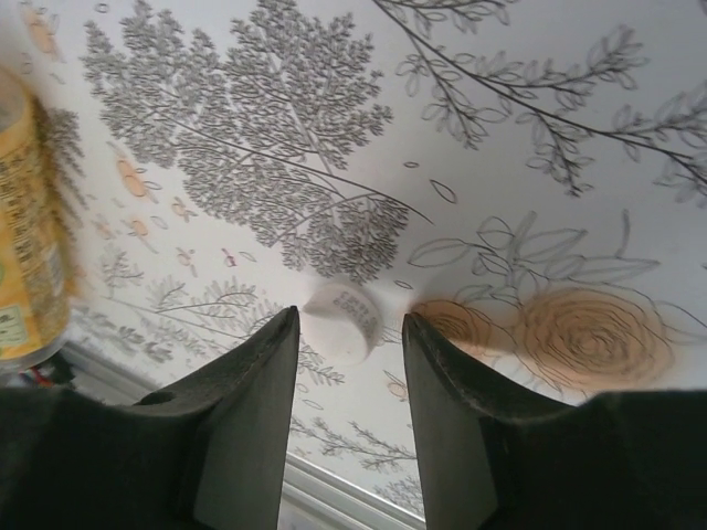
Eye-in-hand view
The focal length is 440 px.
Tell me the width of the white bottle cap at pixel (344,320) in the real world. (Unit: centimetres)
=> Approximately 3.0 cm.
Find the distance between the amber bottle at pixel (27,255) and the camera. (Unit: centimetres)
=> Approximately 20.3 cm.
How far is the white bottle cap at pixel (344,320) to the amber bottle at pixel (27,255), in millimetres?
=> Approximately 163 mm.
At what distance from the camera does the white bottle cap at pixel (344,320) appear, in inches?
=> Approximately 5.8 in.
